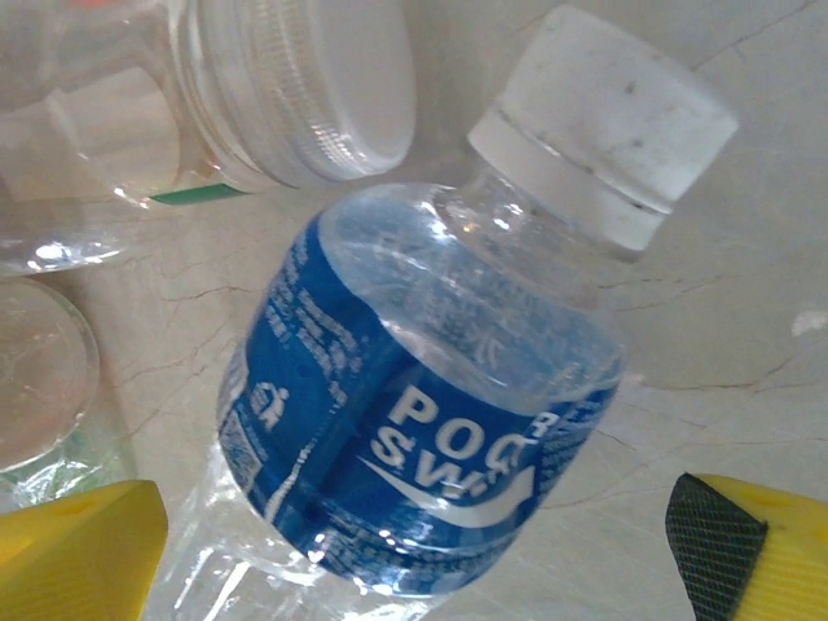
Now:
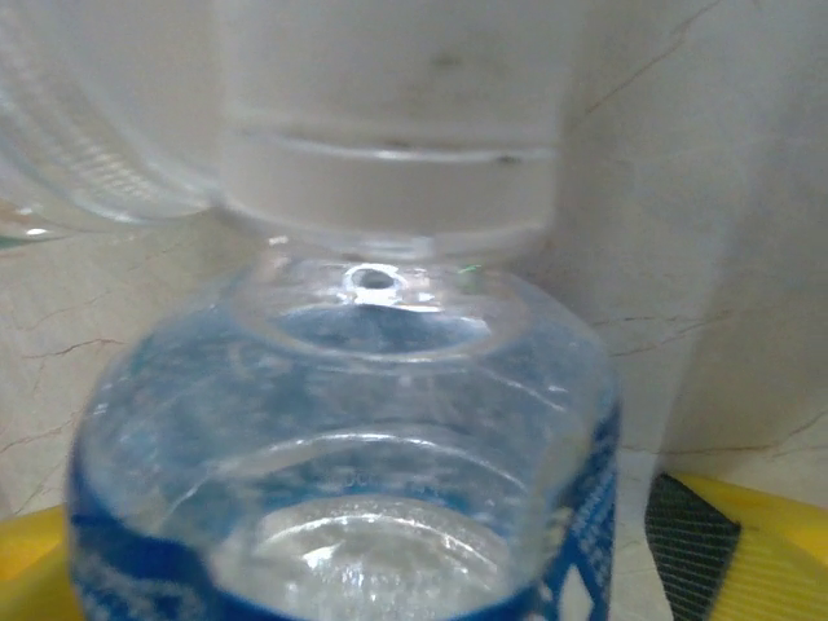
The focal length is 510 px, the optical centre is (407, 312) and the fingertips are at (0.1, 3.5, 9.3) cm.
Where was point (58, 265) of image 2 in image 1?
[205, 228]
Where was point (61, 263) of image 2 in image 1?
[208, 226]
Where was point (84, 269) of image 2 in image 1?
[225, 231]
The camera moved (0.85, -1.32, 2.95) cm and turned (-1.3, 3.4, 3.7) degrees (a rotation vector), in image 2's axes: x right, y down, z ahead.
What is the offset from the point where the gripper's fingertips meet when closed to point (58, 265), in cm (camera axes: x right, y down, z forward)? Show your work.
Same point in image 1: (205, 228)
Lens distortion: small
With the camera's turn undone = (205, 228) rotated by (1.3, -3.4, -3.7) degrees = (163, 228)
Disparity in x = 163 − 58 = 105 px
Pixels from centre = 163 − 407 = -244 px
Depth = (focal length × move right − pixels from centre × move ahead) ÷ disparity = (510 × 0.85 − (-244) × 2.95) ÷ 105 = (433.5 − (-719.8)) ÷ 105 = 1153.3 ÷ 105 = 11.0 cm
Right of the camera = (x − centre x) × depth ÷ focal length = (58 − 407) × 11.0 ÷ 510 = -7.5 cm
Down from the camera = (y − centre y) × depth ÷ focal length = (265 − 312) × 11.0 ÷ 510 = -1.0 cm
From the fingertips = (right, down, depth) − fingertips = (-7.5, -1.0, 11.0) − (0.1, 3.5, 9.3) = (-7.6, -4.5, 1.7) cm
Between the fingers? no
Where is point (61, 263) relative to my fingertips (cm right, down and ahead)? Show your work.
Same point in image 1: (208, 226)
Lens distortion: small
With the camera's turn undone = (208, 226) rotated by (1.3, -3.4, -3.7) degrees = (166, 226)
Disparity in x = 166 − 61 = 105 px
Pixels from centre = 166 − 407 = -241 px
Depth = (focal length × move right − pixels from centre × move ahead) ÷ disparity = (510 × 0.85 − (-241) × 2.95) ÷ 105 = (433.5 − (-710.95)) ÷ 105 = 1144.45 ÷ 105 = 10.9 cm
Right of the camera = (x − centre x) × depth ÷ focal length = (61 − 407) × 10.9 ÷ 510 = -7.4 cm
Down from the camera = (y − centre y) × depth ÷ focal length = (263 − 312) × 10.9 ÷ 510 = -1.0 cm
From the fingertips = (right, down, depth) − fingertips = (-7.4, -1.0, 10.9) − (0.1, 3.5, 9.3) = (-7.5, -4.5, 1.6) cm
Between the fingers? no
